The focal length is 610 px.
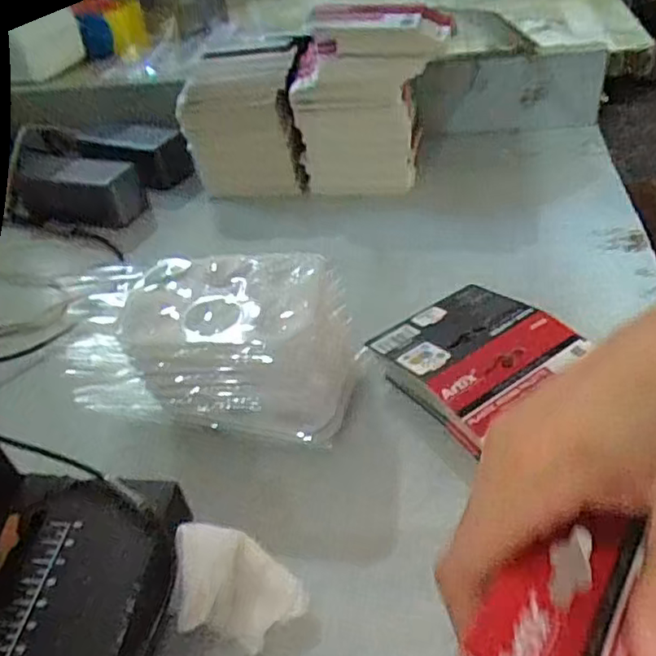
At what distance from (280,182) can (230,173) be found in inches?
2.12

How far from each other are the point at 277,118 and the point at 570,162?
295mm

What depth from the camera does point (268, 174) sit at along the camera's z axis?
64.4 centimetres

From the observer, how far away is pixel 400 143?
0.587 metres

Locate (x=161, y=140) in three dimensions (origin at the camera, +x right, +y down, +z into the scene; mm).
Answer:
(-182, -205, 669)

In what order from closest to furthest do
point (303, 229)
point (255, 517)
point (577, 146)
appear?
point (255, 517)
point (303, 229)
point (577, 146)

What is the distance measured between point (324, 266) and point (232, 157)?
0.295m

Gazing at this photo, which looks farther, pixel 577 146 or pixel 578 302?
pixel 577 146

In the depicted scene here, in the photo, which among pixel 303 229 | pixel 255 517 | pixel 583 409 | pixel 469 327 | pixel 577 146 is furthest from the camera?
pixel 577 146

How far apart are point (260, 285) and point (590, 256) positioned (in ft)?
0.955

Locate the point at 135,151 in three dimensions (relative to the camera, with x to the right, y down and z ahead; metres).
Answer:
(-0.215, -0.197, 0.684)

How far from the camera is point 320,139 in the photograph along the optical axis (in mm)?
601

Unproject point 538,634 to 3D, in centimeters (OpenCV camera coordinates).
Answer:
(5.4, 7.8, 15.6)

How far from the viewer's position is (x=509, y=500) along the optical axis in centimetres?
17.0

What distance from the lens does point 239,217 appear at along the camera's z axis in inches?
23.95

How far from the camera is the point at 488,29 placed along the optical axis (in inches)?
25.24

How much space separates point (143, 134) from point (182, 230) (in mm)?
149

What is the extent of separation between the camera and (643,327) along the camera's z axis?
19.9 cm

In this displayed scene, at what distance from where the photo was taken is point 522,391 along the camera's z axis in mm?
355

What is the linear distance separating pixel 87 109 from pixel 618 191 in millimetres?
591

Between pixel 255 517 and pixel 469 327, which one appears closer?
pixel 255 517

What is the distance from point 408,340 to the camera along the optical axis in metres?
0.407
